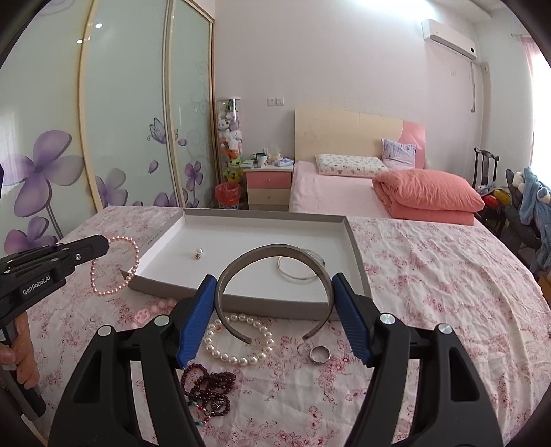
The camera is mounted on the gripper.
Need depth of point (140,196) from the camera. Its depth is about 115.4 cm.
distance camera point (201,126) Approximately 183.5 cm.
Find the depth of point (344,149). It's about 200.0 cm away.
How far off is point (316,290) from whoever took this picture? I'd estimate 25.6 cm.
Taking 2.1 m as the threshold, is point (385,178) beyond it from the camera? no
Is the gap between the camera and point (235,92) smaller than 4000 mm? yes
